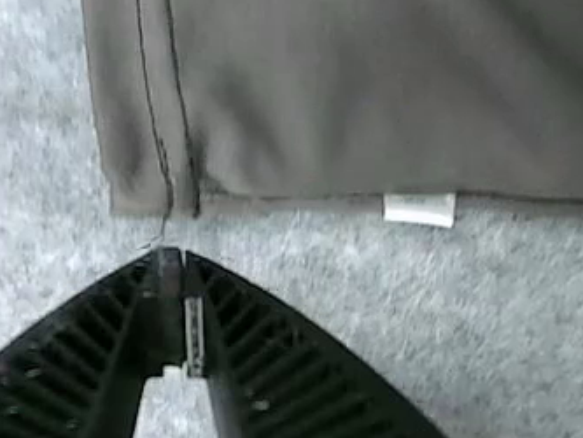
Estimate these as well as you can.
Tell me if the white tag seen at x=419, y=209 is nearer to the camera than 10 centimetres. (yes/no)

No.

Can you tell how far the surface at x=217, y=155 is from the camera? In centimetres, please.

18.7 centimetres.

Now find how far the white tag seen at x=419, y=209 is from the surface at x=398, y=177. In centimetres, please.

1.0 centimetres.

